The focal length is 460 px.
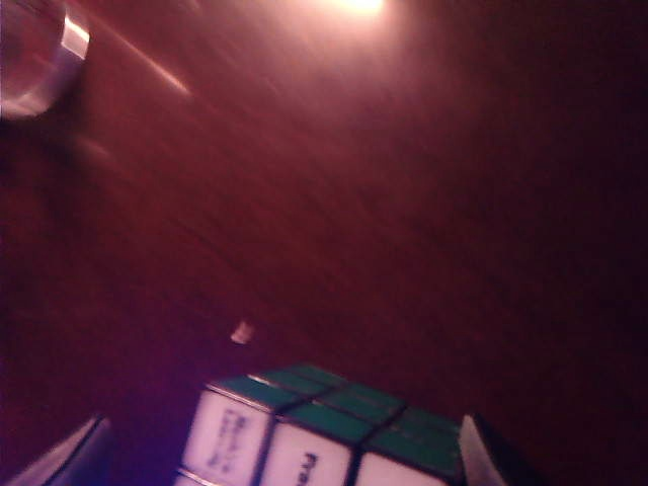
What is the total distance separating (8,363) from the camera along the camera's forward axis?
0.199 metres

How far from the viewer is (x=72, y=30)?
21.9 cm

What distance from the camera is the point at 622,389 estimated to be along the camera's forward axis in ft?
0.415

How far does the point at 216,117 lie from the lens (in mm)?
190

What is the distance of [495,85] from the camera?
0.155 m

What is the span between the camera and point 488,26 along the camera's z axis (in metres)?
0.160

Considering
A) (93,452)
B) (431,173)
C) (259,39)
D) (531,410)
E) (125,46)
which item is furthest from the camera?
(125,46)

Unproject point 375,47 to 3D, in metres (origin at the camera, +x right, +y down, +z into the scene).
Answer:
(0.017, -0.073, 0.173)

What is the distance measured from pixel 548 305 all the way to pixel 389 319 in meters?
0.048

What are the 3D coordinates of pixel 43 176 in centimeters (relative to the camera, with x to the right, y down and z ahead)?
(-13.3, -3.0, 21.5)

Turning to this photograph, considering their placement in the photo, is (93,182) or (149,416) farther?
(93,182)

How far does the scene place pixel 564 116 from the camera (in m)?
0.146

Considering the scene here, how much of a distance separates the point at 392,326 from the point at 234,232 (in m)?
0.070

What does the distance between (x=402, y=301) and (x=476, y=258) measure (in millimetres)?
27

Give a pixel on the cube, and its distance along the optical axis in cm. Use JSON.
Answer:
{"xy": [322, 430], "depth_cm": 9.2}

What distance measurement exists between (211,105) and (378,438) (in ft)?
0.489

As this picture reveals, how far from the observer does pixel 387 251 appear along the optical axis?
15.5 centimetres

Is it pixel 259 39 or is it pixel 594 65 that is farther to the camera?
pixel 259 39
